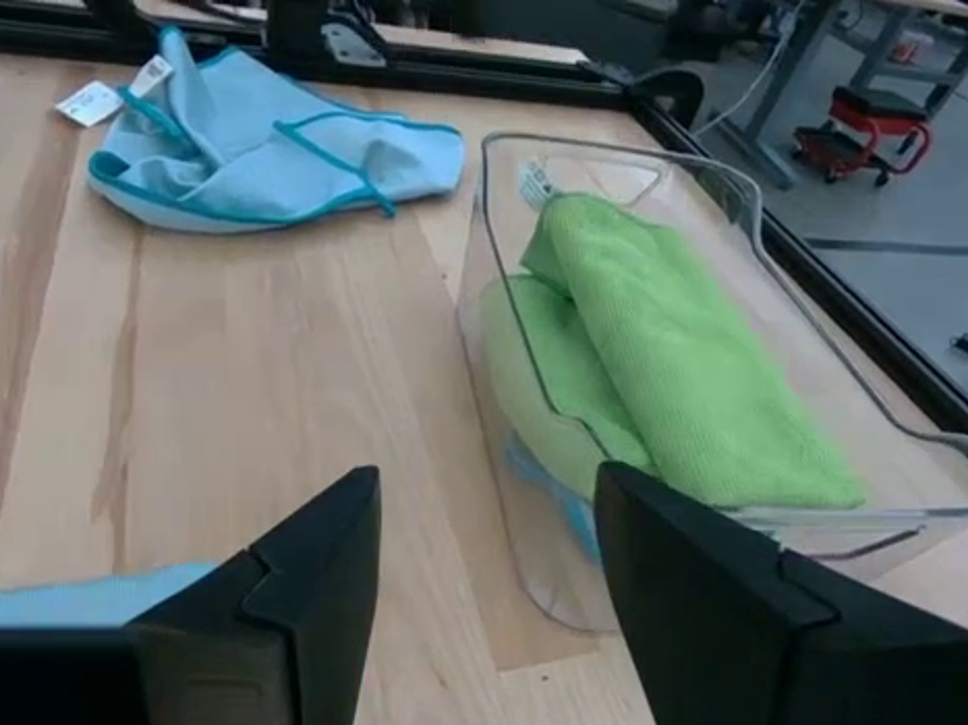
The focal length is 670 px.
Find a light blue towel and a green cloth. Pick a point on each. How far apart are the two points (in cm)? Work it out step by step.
Light blue towel: at (191, 162), depth ≈ 45.6 cm
Green cloth: at (660, 380), depth ≈ 29.3 cm
Offset across the image ≈ 30.0 cm
Depth offset = 45.6 - 29.3 = 16.3 cm
Total distance = √(offset across the image² + depth offset²) = √(30.0² + 16.3²) = 34.1 cm
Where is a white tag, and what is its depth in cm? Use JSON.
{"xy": [94, 102], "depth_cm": 50.7}
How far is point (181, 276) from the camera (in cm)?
39.4
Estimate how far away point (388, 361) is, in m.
0.378
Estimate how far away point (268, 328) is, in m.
0.377
